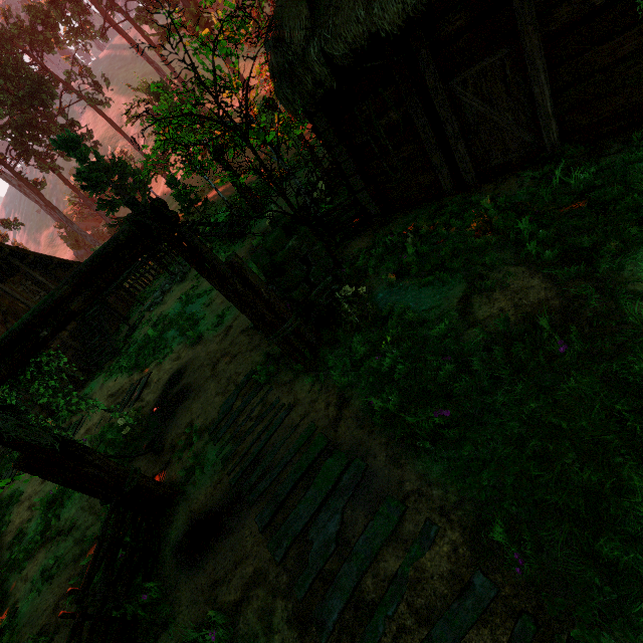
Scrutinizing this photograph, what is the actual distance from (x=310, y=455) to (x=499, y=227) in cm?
451

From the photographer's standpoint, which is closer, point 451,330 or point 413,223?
point 451,330

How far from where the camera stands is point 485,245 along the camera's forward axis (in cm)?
512

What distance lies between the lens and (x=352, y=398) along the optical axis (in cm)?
475

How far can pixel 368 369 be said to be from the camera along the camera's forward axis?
4.69 meters

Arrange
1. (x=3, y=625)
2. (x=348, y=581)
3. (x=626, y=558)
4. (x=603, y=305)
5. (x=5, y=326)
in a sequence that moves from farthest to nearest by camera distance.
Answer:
(x=5, y=326), (x=3, y=625), (x=603, y=305), (x=348, y=581), (x=626, y=558)

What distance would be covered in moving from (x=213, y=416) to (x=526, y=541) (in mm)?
5739

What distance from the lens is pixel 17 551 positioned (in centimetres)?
796

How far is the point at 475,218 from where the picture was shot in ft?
19.0

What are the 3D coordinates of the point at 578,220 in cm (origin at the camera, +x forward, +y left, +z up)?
(437, -349, 137)

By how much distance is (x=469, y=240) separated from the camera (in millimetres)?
5312

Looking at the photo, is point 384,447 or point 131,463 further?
point 131,463

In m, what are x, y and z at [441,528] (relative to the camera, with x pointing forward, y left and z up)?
(3.08, -1.15, -1.99)

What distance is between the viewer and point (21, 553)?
7.67 metres

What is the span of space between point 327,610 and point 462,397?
2583 millimetres

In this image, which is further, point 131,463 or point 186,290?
point 186,290

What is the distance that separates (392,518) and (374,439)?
0.95 m

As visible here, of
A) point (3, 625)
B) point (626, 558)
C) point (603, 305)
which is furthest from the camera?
point (3, 625)

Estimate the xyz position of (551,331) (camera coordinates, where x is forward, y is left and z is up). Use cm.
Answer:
(335, -239, -10)

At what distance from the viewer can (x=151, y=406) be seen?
29.3 ft

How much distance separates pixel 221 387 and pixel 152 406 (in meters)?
2.95

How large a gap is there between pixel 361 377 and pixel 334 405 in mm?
667

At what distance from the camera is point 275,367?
652 cm
